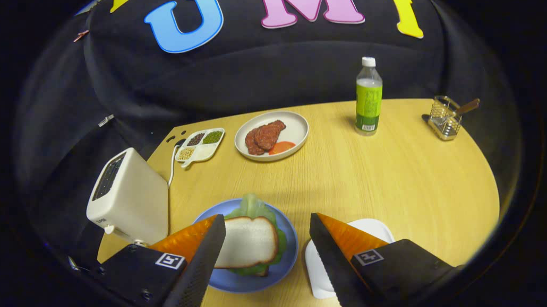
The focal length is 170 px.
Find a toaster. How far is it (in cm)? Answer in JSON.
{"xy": [128, 205], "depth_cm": 21.5}
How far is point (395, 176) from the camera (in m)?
0.28
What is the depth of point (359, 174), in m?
0.31
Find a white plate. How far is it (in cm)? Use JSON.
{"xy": [296, 131], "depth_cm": 47.3}
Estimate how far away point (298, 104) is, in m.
0.62
